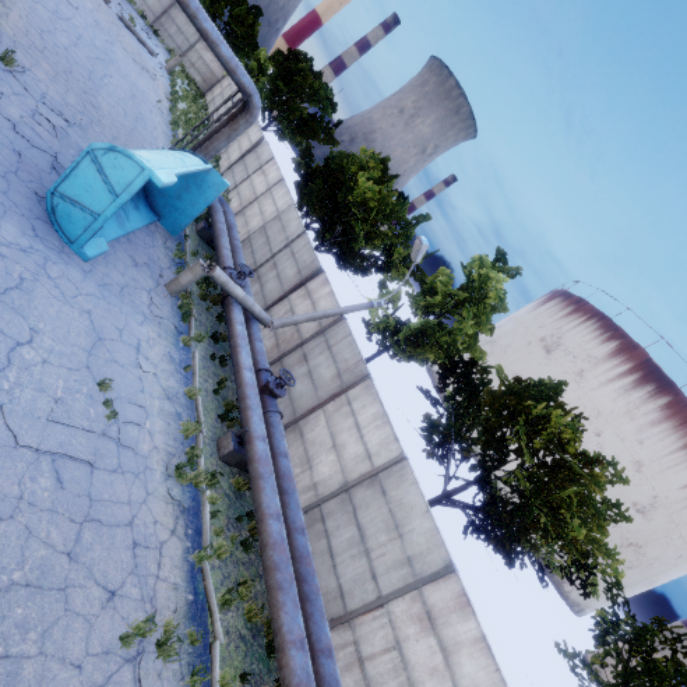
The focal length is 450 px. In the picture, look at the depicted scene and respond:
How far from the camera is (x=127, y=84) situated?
71.5 ft

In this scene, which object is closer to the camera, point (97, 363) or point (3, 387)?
point (3, 387)

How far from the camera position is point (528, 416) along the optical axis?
49.1ft

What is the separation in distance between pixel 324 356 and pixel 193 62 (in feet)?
118

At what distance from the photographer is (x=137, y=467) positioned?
334 inches

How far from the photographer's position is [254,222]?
22821 millimetres

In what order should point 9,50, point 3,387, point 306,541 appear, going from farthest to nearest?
point 9,50 > point 306,541 > point 3,387

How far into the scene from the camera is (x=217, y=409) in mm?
12270

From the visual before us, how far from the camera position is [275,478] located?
11002mm

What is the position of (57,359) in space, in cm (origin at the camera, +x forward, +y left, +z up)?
(819, 543, -30)

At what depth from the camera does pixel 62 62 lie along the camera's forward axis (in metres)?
16.1

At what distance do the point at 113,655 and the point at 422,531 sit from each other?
6869 mm

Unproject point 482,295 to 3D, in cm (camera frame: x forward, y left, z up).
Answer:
(2117, -640, 225)

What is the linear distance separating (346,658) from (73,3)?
29318 millimetres

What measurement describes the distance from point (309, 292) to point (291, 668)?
12561 mm

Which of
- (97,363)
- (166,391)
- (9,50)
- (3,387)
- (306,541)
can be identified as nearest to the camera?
(3,387)

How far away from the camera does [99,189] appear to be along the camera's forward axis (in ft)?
32.6

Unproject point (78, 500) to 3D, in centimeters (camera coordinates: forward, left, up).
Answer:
(698, 428, -253)

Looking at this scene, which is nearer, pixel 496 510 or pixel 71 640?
pixel 71 640

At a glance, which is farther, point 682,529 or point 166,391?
point 682,529

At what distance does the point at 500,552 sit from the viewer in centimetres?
1523

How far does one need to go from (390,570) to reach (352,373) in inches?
230

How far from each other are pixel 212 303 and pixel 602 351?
244 feet
